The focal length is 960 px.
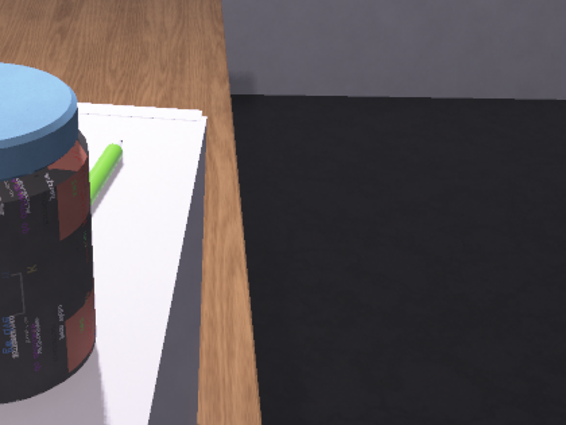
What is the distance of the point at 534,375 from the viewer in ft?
7.268

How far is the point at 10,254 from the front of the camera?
0.320 meters

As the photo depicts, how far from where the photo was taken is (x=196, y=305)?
0.605 m

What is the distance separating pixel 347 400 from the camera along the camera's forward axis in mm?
2093

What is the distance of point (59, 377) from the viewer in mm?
360

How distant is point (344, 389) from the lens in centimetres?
212.3

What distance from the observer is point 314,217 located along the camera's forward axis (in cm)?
275.2

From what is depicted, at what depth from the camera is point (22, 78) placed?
347mm

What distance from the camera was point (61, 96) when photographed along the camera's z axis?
0.336 metres
